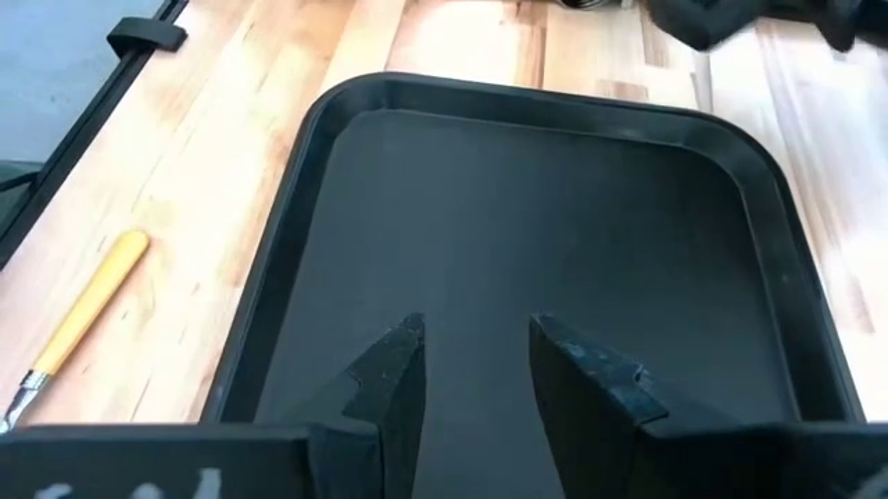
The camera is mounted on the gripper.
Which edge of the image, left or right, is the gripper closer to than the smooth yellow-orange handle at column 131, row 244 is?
right
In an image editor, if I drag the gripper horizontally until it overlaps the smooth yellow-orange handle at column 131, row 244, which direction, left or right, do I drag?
left
